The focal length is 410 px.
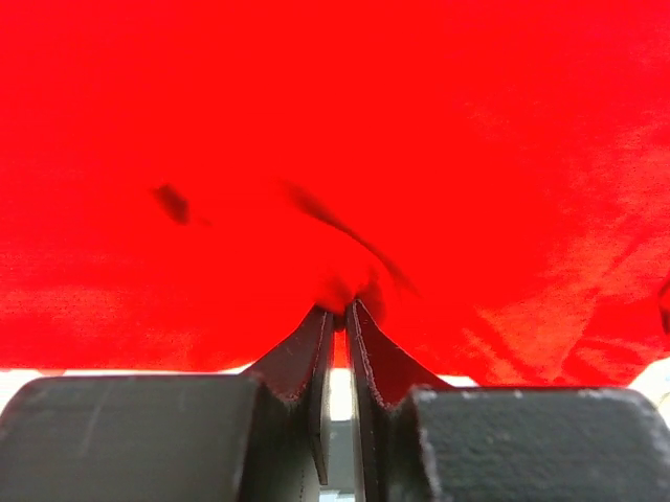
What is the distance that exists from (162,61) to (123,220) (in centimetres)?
5.2

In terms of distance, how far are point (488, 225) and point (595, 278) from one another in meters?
0.057

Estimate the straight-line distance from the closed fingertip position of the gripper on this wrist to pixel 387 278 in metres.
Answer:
0.020

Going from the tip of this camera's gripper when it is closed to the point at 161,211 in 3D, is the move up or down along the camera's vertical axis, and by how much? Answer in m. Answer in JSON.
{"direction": "up", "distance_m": 0.032}

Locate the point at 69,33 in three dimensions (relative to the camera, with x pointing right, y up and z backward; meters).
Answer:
(-0.065, 0.053, -0.096)

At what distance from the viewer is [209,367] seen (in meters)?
0.174

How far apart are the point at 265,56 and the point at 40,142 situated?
68 mm

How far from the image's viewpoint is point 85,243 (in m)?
0.133

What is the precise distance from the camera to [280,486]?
58mm

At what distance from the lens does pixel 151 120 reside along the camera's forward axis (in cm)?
11.2

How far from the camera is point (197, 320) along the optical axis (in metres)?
0.158

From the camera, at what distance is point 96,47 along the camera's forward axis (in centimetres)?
9.9

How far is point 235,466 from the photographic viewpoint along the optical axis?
3.8 cm

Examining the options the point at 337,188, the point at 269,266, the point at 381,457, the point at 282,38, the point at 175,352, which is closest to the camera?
the point at 381,457

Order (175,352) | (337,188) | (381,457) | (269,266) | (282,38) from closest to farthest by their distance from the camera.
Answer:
(381,457) < (282,38) < (337,188) < (269,266) < (175,352)

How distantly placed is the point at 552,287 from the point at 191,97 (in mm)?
140

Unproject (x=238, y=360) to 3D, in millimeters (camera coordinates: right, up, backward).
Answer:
(-44, -43, -172)

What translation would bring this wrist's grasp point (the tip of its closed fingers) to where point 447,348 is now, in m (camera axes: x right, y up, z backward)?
(0.047, -0.022, -0.029)

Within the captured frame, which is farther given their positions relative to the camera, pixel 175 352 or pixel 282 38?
pixel 175 352

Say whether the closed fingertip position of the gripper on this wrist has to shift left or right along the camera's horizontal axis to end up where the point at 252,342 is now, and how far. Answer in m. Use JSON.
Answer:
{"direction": "left", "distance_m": 0.035}

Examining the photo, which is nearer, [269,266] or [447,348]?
[269,266]

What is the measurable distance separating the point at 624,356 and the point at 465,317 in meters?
0.080

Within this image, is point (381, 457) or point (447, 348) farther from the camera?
point (447, 348)

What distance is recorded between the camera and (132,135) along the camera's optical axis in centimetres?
11.4

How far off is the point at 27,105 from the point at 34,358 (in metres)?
0.110

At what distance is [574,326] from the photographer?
0.171m

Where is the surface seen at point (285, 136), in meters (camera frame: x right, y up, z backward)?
(-0.016, 0.034, -0.114)
